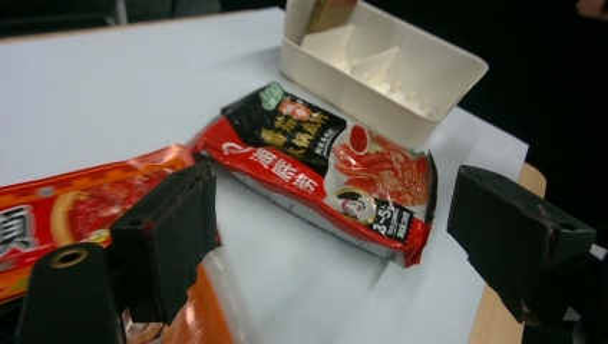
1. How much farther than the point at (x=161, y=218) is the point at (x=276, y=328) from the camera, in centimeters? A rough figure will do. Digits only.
13
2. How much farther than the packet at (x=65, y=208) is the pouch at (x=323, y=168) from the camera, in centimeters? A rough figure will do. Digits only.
8
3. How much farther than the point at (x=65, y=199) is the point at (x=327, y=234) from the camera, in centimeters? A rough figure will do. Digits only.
5
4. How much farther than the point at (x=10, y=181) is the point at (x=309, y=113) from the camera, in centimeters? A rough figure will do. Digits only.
12
